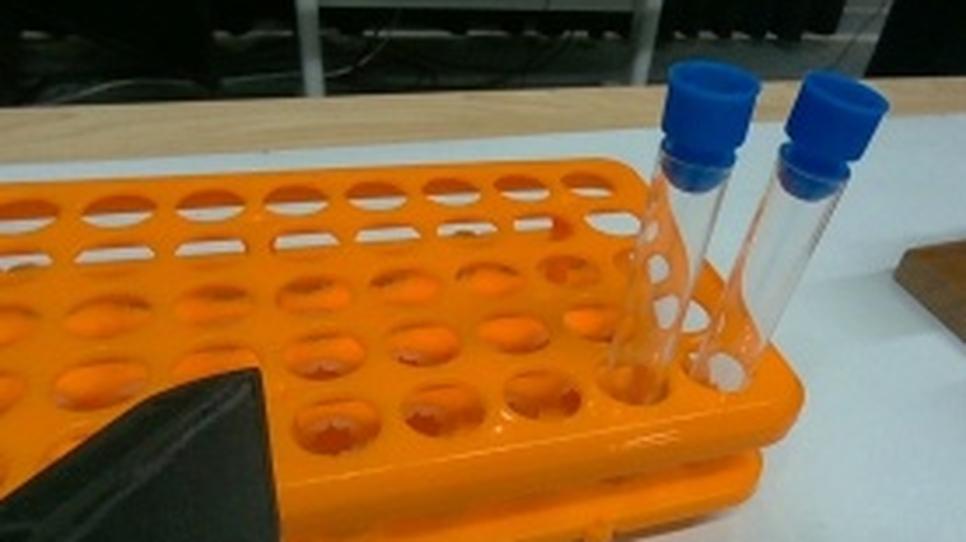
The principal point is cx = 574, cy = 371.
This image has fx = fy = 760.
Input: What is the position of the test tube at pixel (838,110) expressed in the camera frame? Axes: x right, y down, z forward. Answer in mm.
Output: (47, -46, 134)
